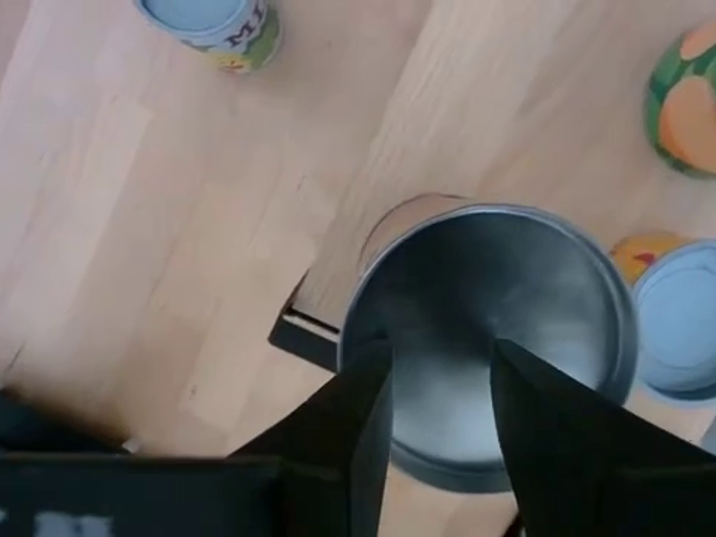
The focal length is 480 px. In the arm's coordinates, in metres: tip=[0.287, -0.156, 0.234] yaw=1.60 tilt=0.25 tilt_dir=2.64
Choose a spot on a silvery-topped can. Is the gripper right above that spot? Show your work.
Silvery-topped can: at (488, 299)
Spot straight below the gripper: (430, 344)
Gap right in the image ≈ 0.014 m
Gap up in the image ≈ 0.011 m
Image right, in the arm's axes = (cos(yaw), sin(yaw)) = (cos(1.60), sin(1.60)) = (-0.029, 1.000)
Image up, in the arm's axes = (-sin(yaw), cos(yaw)) = (-1.000, -0.029)
Move = gap right × image right + gap up × image up = 0.014 × (-0.029, 1.000) + 0.011 × (-1.000, -0.029) = (-0.011, 0.014) m
New position = tip + move = (0.287, -0.156) + (-0.011, 0.014) = (0.276, -0.142) m
Distance to move = √((-0.011)² + 0.014²) = 0.018 m
Lined up (within 0.02 m)? 0.018 < 0.02, so yes
